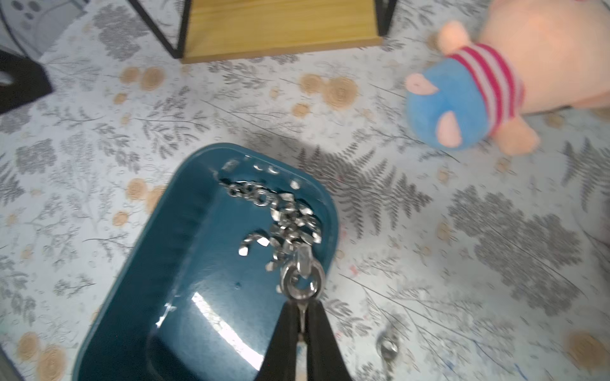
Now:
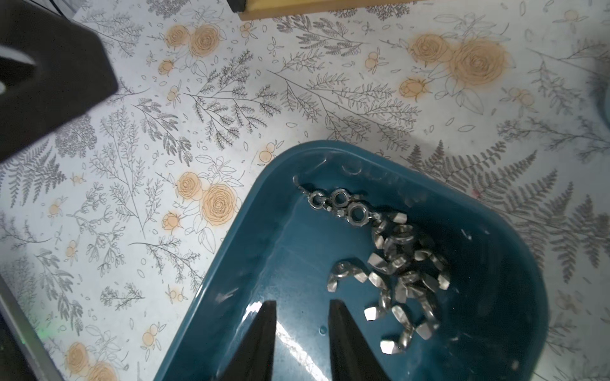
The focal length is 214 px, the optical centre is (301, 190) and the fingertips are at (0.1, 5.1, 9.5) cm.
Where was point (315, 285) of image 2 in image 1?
[232, 253]
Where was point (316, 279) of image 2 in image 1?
[233, 248]
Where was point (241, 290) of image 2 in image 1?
[173, 261]
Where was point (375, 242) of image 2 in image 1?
[272, 215]
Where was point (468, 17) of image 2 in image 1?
[334, 64]
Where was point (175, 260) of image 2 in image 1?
[123, 249]
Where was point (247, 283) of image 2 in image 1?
[178, 256]
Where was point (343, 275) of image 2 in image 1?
[248, 240]
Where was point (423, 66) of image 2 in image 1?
[307, 95]
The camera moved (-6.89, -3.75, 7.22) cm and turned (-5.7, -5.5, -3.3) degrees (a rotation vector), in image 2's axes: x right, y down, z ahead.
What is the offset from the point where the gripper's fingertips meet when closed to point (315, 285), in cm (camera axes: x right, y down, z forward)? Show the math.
Same point in image 1: (232, 253)
Lens distortion: small
With the camera's turn undone = (232, 253) rotated by (5.7, 5.5, 3.3) degrees = (253, 226)
Disparity in x = 253 - 315 = -62 px
Pixels from centre = 253 - 301 = -48 px
Depth = (focal length × move right - pixels from centre × move ahead) / disparity = (214 × (-6.89) - (-48) × 7.22) / (-62) = (-1474.46 - (-346.56)) / (-62) = -1127.9 / (-62) = 18.2 cm
Right of the camera ≈ 1.2 cm
Down from the camera ≈ 7.5 cm
From the fingertips = (right, down, depth) - fingertips = (1.2, 7.5, 18.2) - (0.1, 5.1, 9.5) = (1.1, 2.4, 8.7) cm
Between the fingers? no
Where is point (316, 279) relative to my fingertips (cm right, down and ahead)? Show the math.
Same point in image 1: (233, 248)
Lens distortion: small
With the camera's turn undone = (233, 248) rotated by (5.7, 5.5, 3.3) degrees = (254, 221)
Disparity in x = 254 - 316 = -62 px
Pixels from centre = 254 - 301 = -47 px
Depth = (focal length × move right - pixels from centre × move ahead) / disparity = (214 × (-6.89) - (-47) × 7.22) / (-62) = (-1474.46 - (-339.34)) / (-62) = -1135.12 / (-62) = 18.3 cm
Right of the camera ≈ 1.3 cm
Down from the camera ≈ 7.0 cm
From the fingertips = (right, down, depth) - fingertips = (1.3, 7.0, 18.3) - (0.1, 5.1, 9.5) = (1.2, 1.9, 8.8) cm
Between the fingers? no
